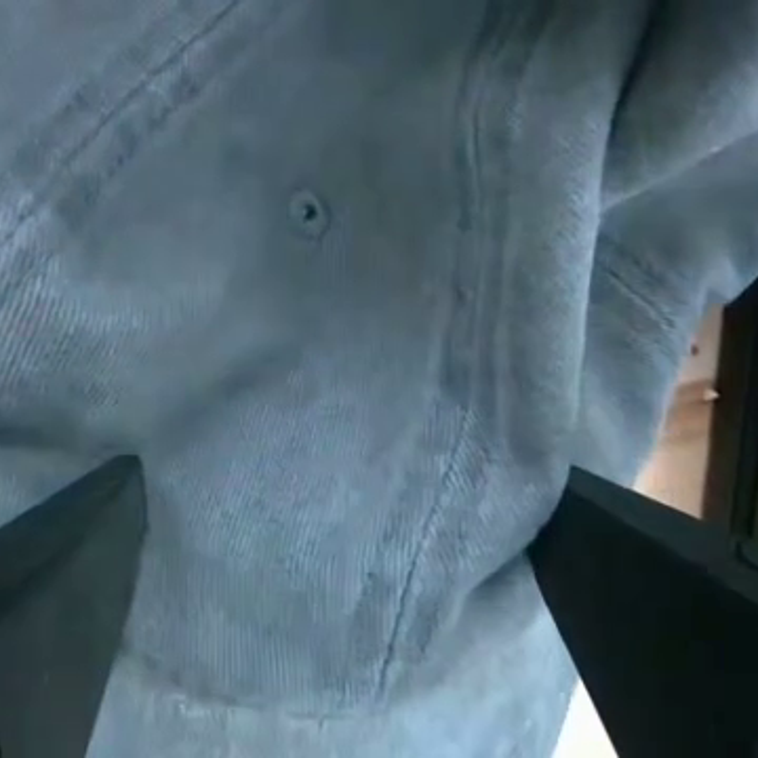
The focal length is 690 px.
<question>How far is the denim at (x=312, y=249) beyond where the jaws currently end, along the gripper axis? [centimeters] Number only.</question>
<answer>1.0</answer>
